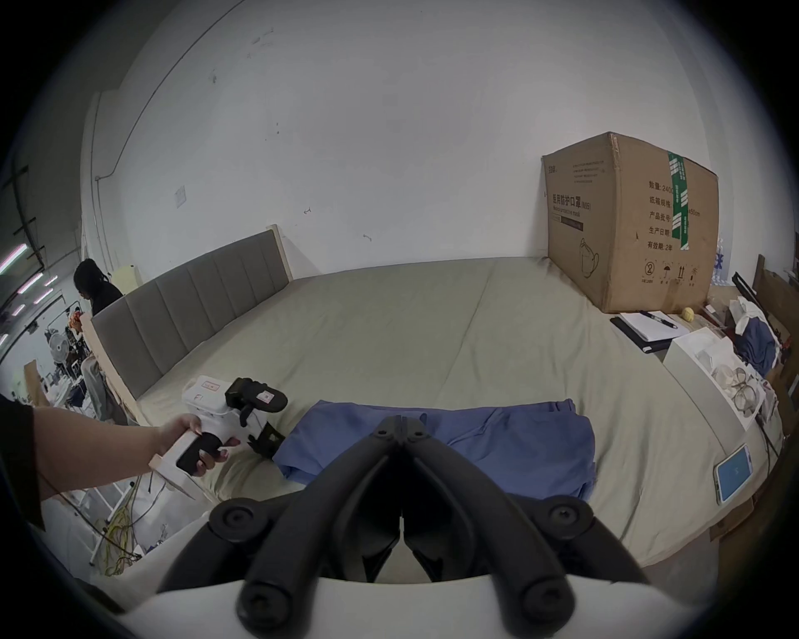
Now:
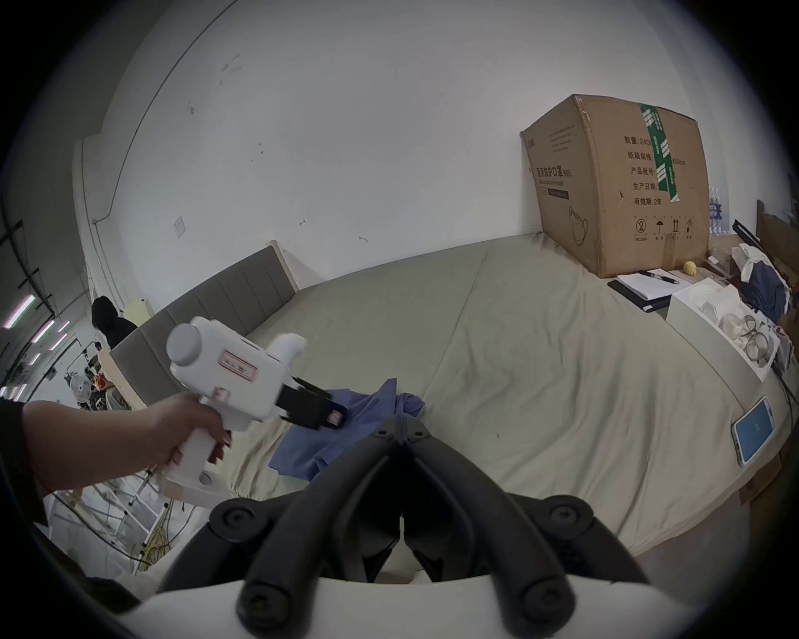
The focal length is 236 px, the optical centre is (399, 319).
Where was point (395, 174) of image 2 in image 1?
[410, 176]
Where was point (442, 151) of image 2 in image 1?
[462, 162]
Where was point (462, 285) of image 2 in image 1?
[467, 301]
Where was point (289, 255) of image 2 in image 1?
[287, 242]
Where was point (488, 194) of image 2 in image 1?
[500, 212]
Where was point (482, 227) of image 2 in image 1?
[488, 244]
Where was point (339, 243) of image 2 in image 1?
[342, 237]
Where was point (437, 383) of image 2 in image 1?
[442, 402]
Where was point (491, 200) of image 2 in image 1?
[502, 218]
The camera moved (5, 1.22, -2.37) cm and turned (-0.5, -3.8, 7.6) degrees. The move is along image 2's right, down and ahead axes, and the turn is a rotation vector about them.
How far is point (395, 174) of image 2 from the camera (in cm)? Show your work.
Match in image 1: (410, 176)
Lens distortion: too large to triangulate
Depth ≈ 103.5 cm
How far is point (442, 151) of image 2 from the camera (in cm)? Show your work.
Match in image 1: (462, 162)
Lens distortion: too large to triangulate
Depth ≈ 92.8 cm
